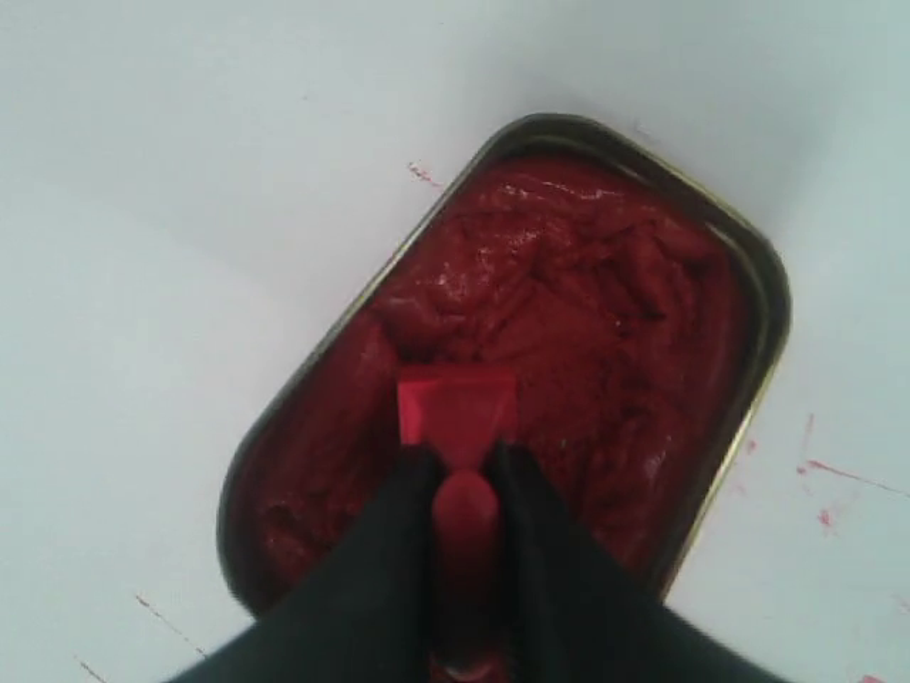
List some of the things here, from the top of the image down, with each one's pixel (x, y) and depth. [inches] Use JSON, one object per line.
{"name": "metal tray", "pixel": [761, 272], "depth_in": 7.3}
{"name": "dark red paste", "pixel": [619, 318], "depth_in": 7.4}

